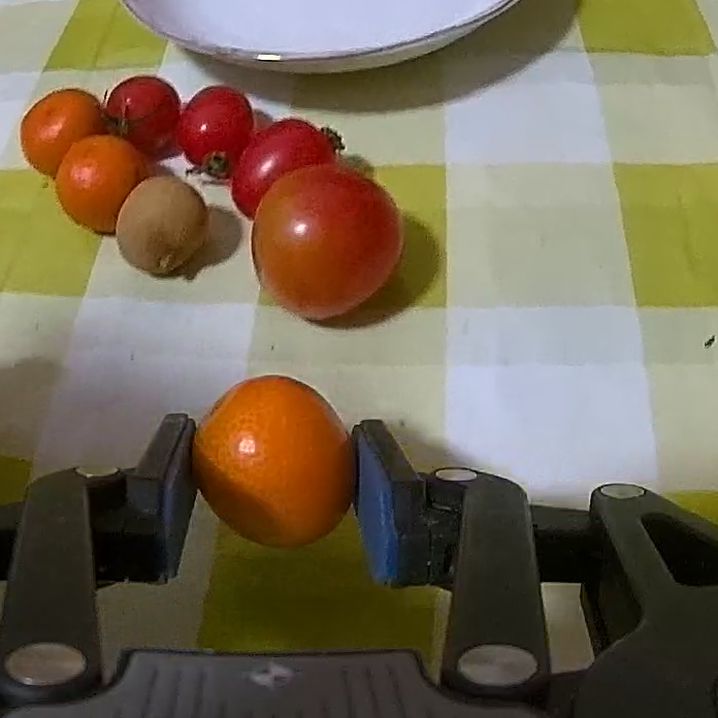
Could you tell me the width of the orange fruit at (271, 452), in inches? 1.2 in.
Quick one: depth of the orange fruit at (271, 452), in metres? 0.124 m.
